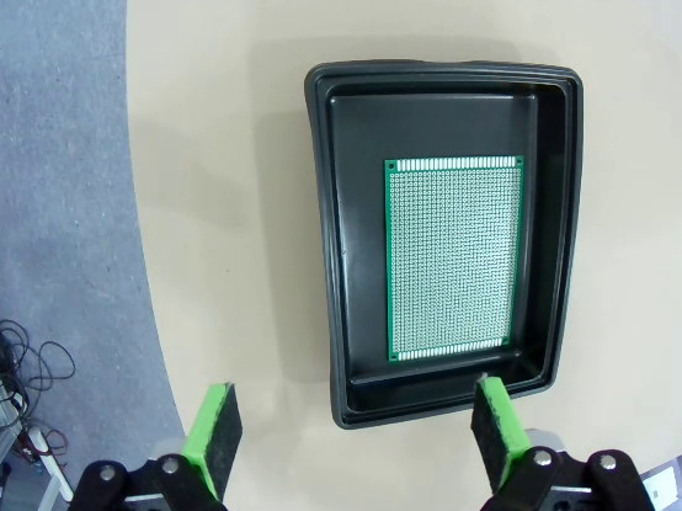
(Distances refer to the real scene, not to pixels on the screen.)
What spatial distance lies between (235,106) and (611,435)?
0.40 m

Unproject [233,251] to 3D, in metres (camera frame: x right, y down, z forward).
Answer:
(-0.057, -0.002, 0.228)

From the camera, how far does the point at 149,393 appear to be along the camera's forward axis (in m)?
1.23

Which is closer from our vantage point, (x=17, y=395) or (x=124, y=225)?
(x=124, y=225)

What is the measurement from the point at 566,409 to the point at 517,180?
0.639ft

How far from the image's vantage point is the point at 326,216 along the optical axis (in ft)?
0.64

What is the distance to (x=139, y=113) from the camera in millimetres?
198

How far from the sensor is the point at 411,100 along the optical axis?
0.21m

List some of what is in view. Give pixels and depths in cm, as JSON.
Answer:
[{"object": "BCB", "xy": [453, 255], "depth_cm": 24.2}]

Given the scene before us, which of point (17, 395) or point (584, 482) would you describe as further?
point (17, 395)

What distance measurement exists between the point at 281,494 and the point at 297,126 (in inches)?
10.02

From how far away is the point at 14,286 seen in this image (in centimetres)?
105.2

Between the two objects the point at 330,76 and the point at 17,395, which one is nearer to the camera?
the point at 330,76

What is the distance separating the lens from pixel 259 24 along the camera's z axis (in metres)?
0.19

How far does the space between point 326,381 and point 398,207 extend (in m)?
0.11

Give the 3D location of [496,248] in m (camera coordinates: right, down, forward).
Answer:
(0.090, -0.004, 0.245)

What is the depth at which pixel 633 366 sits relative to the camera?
0.982ft

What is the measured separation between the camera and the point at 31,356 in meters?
1.14
